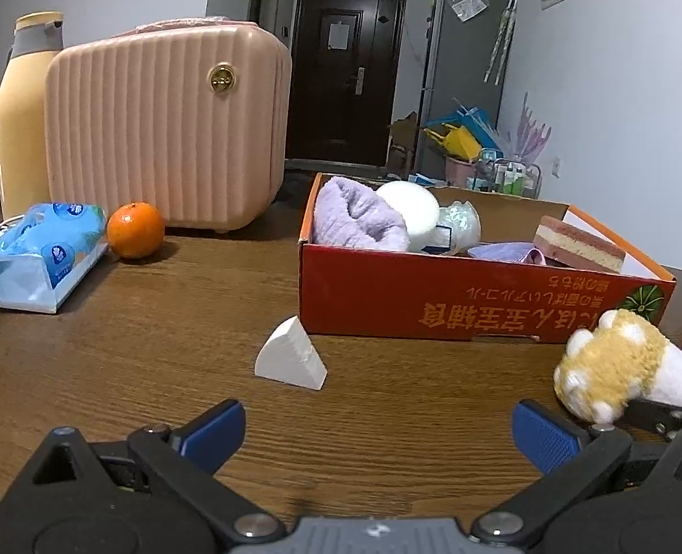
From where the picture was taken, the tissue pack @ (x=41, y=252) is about 281 mm away.
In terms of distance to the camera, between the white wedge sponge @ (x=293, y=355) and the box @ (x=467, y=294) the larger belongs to the box.
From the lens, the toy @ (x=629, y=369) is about 204 mm away.
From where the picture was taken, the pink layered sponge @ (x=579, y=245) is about 306 mm away.
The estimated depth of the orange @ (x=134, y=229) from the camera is 383 mm.
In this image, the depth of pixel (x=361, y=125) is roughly 4567 mm.
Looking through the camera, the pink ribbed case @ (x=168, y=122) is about 406 mm away.
